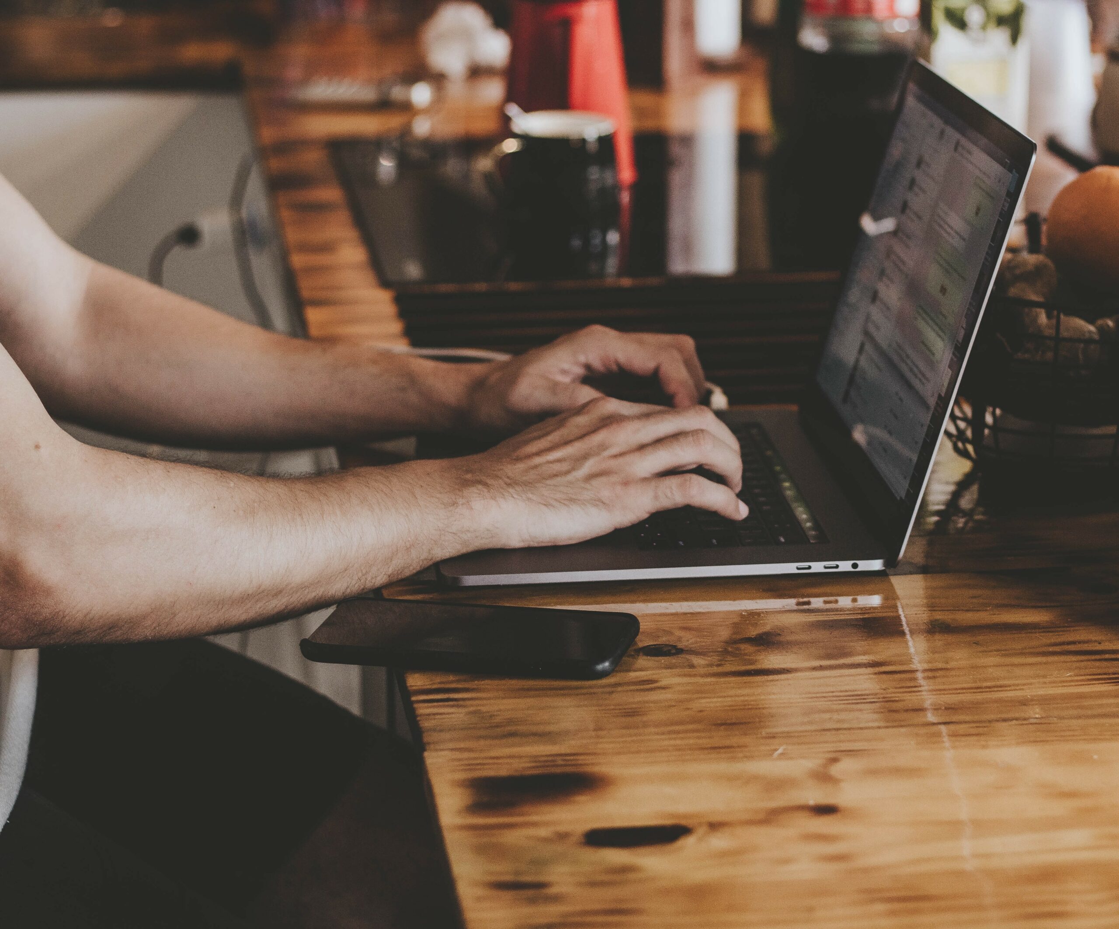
Operator: What's the range from the camera to the laptop keyboard at pixel x=755, y=492?
Robot: ~0.999 metres.
Operator: What's the depth to the silver laptop at pixel x=855, y=382?
Robot: ~1.023 metres.
Operator: how far between pixel x=162, y=484 and the black smartphone at pixel x=471, y=637
Robot: ~0.173 metres.
Operator: camera to the black smartphone at pixel x=471, y=637 distance pls
Robot: ~0.863 metres.
Operator: please estimate depth for pixel x=992, y=723
Robot: ~0.819 metres.
